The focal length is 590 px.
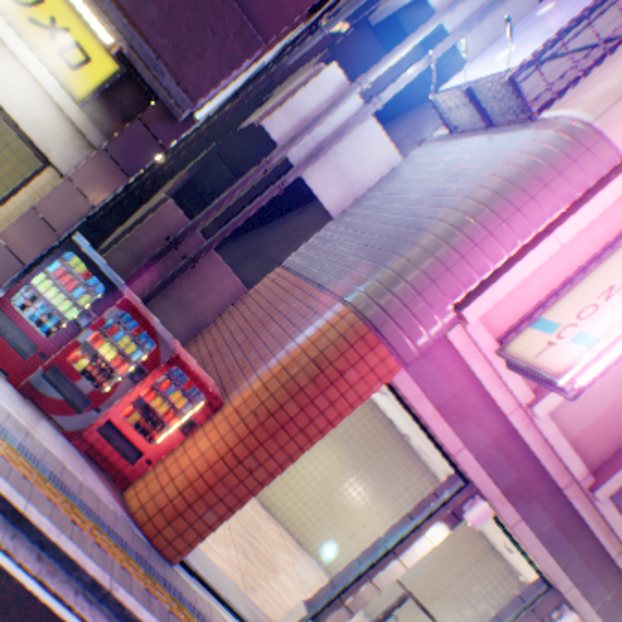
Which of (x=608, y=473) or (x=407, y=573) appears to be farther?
(x=407, y=573)

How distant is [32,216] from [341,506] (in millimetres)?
13652

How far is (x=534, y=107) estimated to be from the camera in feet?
35.3

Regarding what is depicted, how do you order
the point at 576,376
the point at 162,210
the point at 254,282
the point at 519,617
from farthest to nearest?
the point at 254,282 > the point at 162,210 > the point at 519,617 > the point at 576,376

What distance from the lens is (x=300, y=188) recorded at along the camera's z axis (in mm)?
16046

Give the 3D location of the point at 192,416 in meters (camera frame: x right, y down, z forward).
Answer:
(-1.85, 1.61, 8.90)

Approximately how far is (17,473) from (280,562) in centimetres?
912

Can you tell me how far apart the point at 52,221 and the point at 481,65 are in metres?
8.72

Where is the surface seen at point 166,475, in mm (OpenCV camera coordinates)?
(-2202, 2459, 8713)

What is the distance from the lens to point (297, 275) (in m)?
12.0

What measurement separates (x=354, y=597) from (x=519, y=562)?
299 inches

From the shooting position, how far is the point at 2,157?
9580mm

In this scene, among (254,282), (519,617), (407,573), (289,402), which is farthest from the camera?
(407,573)

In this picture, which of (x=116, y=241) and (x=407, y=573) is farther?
(x=407, y=573)

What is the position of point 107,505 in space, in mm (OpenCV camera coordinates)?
(-2902, 2734, 8134)

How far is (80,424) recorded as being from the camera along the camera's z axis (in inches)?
332

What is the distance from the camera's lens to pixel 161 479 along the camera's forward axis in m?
8.71

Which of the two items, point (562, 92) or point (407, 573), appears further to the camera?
point (407, 573)

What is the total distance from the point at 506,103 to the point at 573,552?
25.6 feet

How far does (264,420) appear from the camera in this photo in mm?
8713

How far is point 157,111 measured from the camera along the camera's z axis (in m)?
7.33

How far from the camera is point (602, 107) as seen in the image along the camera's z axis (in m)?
9.42

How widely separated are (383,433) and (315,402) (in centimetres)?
961
